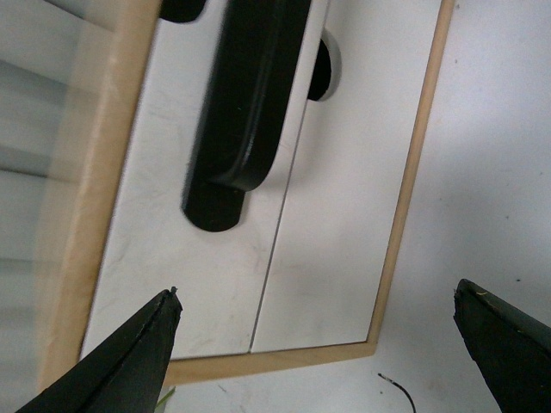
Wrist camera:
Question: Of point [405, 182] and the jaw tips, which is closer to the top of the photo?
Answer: point [405, 182]

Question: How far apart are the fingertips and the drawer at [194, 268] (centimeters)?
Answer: 6.6 cm

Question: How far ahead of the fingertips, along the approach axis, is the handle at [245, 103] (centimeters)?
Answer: 5.6 cm

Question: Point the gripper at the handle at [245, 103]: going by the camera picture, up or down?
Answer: up

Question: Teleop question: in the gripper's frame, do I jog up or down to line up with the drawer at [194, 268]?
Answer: down

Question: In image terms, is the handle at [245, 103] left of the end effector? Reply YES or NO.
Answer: YES

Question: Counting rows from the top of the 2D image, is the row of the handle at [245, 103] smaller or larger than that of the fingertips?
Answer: smaller

